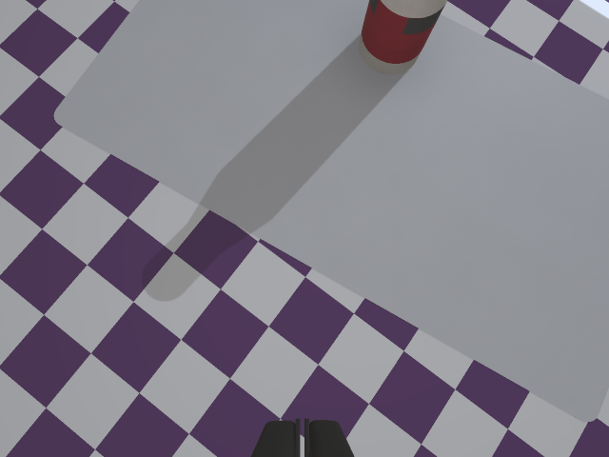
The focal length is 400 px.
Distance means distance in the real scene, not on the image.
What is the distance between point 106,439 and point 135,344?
0.061 meters

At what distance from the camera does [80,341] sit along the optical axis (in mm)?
272

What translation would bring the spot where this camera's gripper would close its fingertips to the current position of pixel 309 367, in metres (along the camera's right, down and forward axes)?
(0.004, 0.053, 0.192)

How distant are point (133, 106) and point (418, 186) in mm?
224

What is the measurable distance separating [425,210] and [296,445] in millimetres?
248

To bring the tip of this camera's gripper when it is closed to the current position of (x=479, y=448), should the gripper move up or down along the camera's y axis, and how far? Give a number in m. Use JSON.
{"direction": "down", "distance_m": 0.106}

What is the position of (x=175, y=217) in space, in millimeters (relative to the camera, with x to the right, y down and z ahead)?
(-93, -8, 291)

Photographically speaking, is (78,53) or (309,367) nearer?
(309,367)

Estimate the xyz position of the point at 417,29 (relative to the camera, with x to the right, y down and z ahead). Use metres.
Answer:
(0.075, -0.133, 0.269)

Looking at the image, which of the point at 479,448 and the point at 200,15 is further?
the point at 200,15

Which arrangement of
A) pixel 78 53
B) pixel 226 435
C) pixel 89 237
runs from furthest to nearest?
pixel 78 53 > pixel 89 237 > pixel 226 435

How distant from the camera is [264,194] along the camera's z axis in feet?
0.972

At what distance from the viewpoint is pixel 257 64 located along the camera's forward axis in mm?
317

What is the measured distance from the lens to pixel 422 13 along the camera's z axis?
0.254m

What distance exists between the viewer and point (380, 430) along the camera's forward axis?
0.877 feet

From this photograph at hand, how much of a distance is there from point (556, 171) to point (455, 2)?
16.2cm

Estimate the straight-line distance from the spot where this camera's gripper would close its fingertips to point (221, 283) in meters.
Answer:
0.209

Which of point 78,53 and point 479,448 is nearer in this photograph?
point 479,448

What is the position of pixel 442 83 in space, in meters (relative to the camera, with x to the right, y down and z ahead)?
(0.110, -0.115, 0.320)

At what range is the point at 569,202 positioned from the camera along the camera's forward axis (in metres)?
0.304

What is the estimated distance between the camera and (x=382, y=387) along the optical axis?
0.895 ft

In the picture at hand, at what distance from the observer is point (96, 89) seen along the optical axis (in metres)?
0.308

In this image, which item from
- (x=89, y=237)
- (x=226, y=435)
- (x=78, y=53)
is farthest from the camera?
(x=78, y=53)

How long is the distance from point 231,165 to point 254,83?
0.069 metres

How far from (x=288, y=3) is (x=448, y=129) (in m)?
0.166

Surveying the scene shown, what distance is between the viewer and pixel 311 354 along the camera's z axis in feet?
0.903
